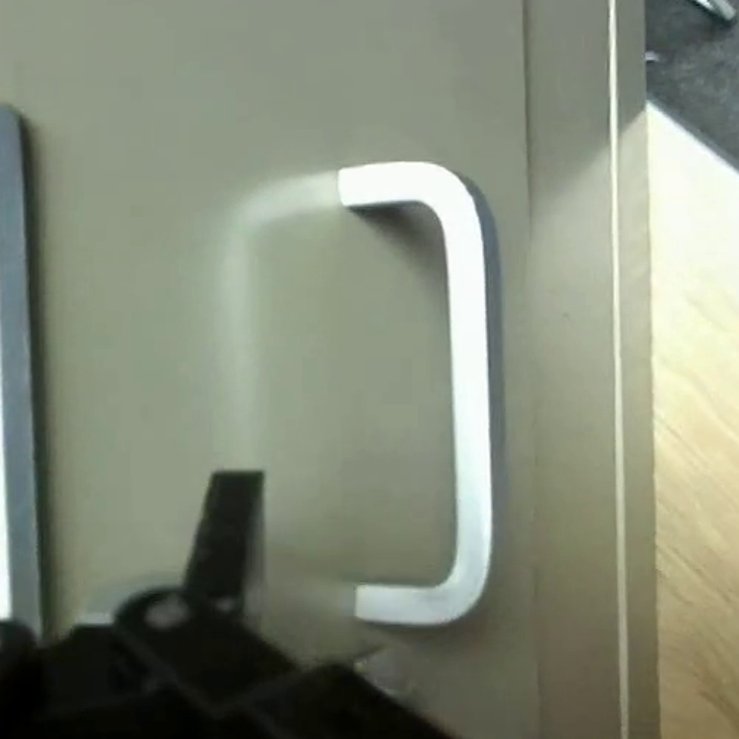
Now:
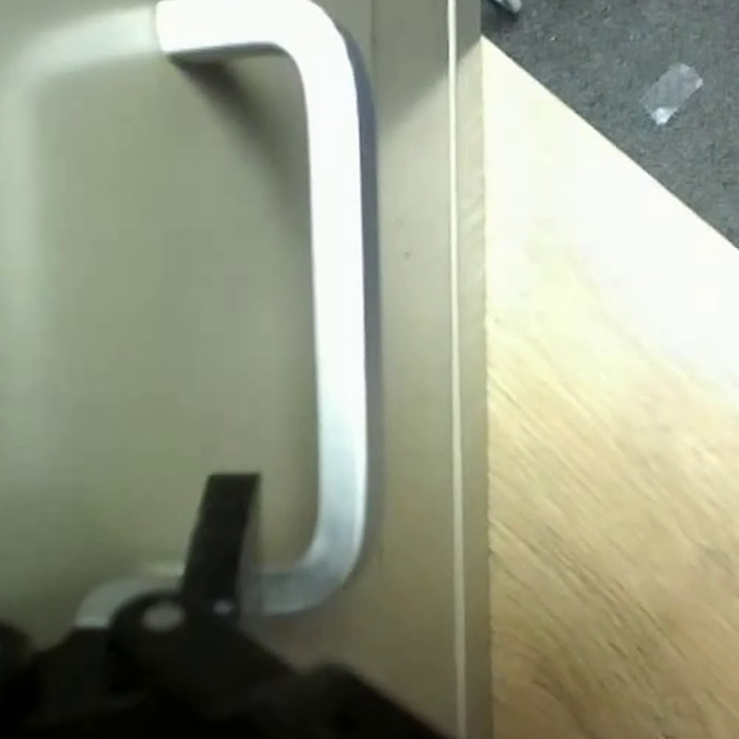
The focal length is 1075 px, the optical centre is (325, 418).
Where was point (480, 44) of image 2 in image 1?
[645, 113]
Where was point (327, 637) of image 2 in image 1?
[485, 643]
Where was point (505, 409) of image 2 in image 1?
[670, 443]
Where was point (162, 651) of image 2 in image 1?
on the gripper
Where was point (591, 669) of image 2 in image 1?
out of view
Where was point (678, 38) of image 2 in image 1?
out of view
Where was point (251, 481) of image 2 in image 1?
on the gripper
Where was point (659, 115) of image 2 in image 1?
out of view
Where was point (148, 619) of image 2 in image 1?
on the gripper
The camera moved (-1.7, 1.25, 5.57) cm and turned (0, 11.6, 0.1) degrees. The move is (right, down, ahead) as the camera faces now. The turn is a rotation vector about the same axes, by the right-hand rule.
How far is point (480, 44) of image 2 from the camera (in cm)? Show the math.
Same point in image 1: (645, 113)
Lens distortion: small
Corrected for the turn = (645, 113) rotated by (0, -11.6, -0.1) degrees = (418, 124)
Parallax in y = 124 - 44 = 80 px
Pixels from centre = 124 - 418 = -294 px
Depth = (focal length * move down - pixels from centre * move ahead) / parallax = (1075 * 1.25 - (-294) * 5.57) / 80 = (1343.75 - (-1637.58)) / 80 = 2981.33 / 80 = 37.3 cm
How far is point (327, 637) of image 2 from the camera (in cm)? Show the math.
Same point in image 1: (485, 643)
Lens distortion: small
Corrected for the turn = (485, 643) rotated by (0, -11.6, -0.1) degrees = (267, 641)
Parallax in x = 267 - 327 = -60 px
Pixels from centre = 267 - 325 = -58 px
Depth = (focal length * move right - pixels from centre * move ahead) / parallax = (1075 * (-1.7) - (-58) * 5.57) / (-60) = (-1827.5 - (-323.06)) / (-60) = -1504.44 / (-60) = 25.1 cm
